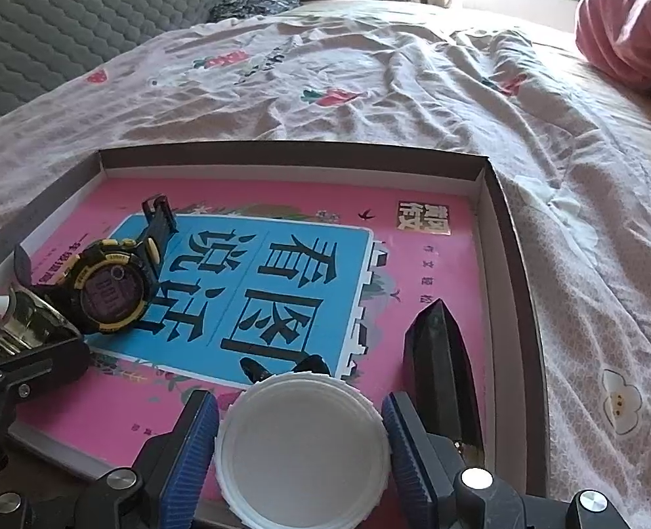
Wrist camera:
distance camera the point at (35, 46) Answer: 59.9 cm
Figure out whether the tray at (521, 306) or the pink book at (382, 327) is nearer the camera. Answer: the tray
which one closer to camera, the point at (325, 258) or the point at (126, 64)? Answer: the point at (325, 258)
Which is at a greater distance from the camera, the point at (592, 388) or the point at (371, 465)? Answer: the point at (592, 388)
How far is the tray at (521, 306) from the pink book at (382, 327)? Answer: 6.0 cm
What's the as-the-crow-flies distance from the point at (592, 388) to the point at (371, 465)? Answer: 11.2 cm
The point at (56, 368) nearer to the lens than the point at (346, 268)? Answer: yes
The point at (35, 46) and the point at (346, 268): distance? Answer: 86.8 cm
